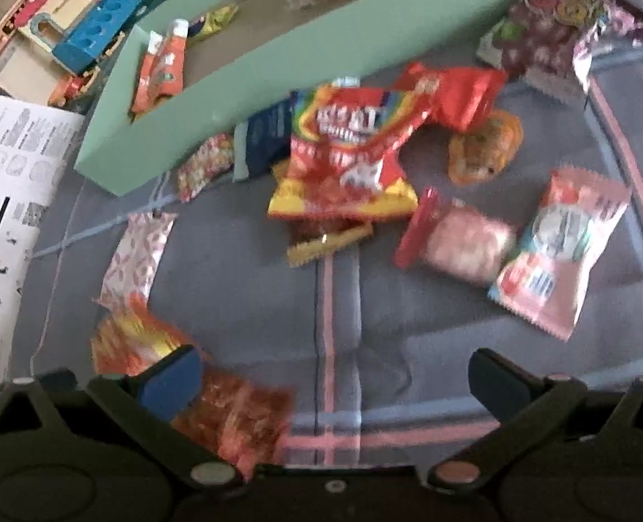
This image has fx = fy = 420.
### Compute the norm of the vector from the red-and-yellow bag seen at (346, 150) to the blue plaid cloth seen at (429, 329). Report lengths in mm.
99 mm

### Give the depth of the blue plaid cloth seen at (429, 329) relative to the camera. Report lengths in mm.
180 mm

### camera to the mint-green box seen at (261, 67) distance pls
Report lengths in mm.
248 mm

